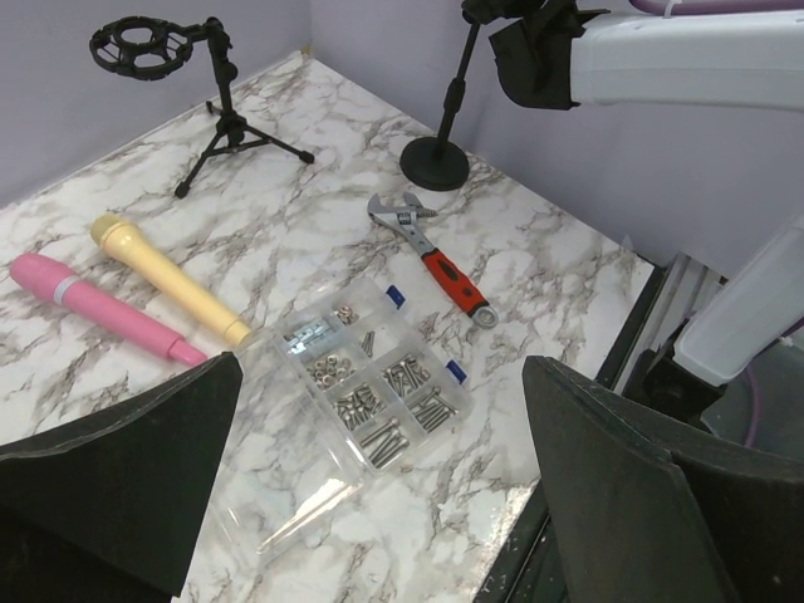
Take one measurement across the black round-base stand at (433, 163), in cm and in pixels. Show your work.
Real span ≈ 10.5 cm
Endpoints: (402, 155), (468, 173)
Span in the image = √((468 − 402)² + (173 − 155)²) = 68 px
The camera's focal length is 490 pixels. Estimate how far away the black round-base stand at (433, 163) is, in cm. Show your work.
Depth = focal length × real span / span in the image = 490 × 10.5 / 68 = 75.7 cm
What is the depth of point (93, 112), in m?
0.640
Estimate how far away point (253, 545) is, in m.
0.458
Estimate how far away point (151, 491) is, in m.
0.097
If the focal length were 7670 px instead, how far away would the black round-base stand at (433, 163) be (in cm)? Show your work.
Depth = focal length × real span / span in the image = 7670 × 10.5 / 68 = 1184.3 cm
